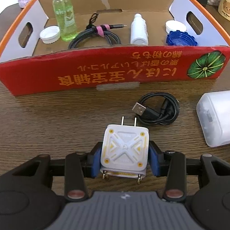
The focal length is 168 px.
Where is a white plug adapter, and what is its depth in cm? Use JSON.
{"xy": [124, 150], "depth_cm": 13.1}
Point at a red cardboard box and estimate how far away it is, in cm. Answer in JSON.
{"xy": [104, 75], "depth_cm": 20.6}
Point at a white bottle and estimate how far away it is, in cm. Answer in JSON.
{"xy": [139, 30], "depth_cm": 26.0}
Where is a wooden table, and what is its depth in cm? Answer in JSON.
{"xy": [14, 124], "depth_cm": 19.4}
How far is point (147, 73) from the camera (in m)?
0.21
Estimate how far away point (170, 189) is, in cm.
6.3
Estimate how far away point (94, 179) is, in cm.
16.5
